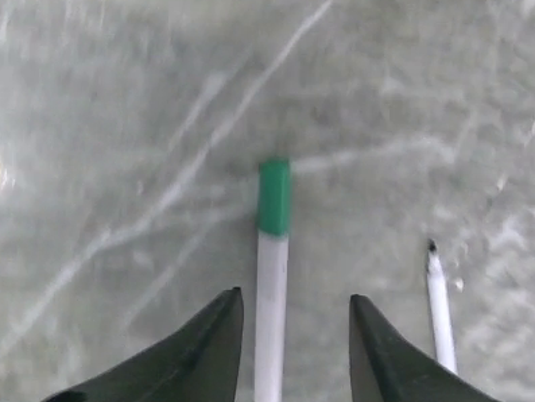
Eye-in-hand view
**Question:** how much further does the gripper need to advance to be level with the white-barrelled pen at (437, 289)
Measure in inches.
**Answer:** Close to 2.7 in.

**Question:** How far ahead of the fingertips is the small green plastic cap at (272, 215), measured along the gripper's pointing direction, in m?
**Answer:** 0.062 m more.

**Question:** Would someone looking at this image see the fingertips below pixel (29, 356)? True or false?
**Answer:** False.

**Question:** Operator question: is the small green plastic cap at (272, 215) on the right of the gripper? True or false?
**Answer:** false

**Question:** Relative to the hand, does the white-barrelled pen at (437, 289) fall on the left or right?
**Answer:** I'd say right.

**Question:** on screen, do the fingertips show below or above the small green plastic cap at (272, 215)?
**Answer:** In the photo, the fingertips are below the small green plastic cap at (272, 215).

